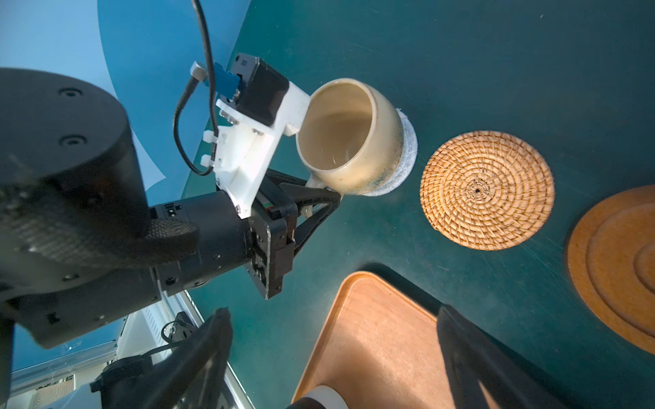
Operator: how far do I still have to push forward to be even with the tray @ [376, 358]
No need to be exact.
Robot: Around 9 centimetres to go.
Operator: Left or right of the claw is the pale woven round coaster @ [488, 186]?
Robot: Easy: right.
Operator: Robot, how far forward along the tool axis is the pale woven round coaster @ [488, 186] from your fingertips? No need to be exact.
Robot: 13 centimetres ahead.
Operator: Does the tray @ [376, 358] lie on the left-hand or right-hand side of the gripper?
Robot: I'm going with right.
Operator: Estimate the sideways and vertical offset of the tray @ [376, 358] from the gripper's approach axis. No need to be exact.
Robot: Move 5 centimetres to the right and 18 centimetres down.
